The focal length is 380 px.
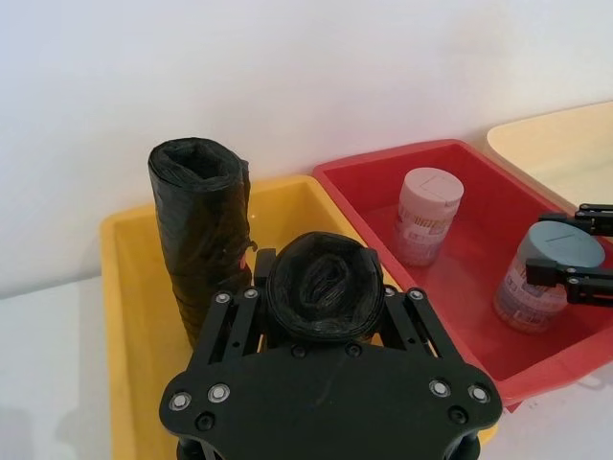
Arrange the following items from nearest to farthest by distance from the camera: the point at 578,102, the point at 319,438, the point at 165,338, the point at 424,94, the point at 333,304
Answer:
the point at 319,438
the point at 333,304
the point at 165,338
the point at 424,94
the point at 578,102

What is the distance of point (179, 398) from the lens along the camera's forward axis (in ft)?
0.350

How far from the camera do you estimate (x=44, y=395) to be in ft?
0.861

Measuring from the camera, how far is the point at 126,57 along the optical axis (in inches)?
9.81

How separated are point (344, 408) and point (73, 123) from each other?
268 mm

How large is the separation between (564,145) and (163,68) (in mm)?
521

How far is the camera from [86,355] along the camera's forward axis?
0.288m

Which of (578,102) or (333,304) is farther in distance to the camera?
(578,102)

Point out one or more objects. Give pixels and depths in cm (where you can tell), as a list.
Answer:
- garbage bag [316, 284]
- yellow bin [134, 316]: 26.7 cm

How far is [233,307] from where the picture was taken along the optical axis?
148 mm

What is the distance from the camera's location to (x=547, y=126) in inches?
18.90

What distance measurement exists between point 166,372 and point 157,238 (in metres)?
0.107

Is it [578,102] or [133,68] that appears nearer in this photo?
[133,68]

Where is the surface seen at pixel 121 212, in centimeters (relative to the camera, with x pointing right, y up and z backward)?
(-14.9, 1.5, -30.3)

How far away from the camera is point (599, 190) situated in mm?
516

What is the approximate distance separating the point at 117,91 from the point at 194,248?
0.141 metres

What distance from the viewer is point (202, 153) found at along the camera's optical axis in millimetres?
201

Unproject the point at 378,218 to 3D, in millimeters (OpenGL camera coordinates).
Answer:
(81, 15, -418)
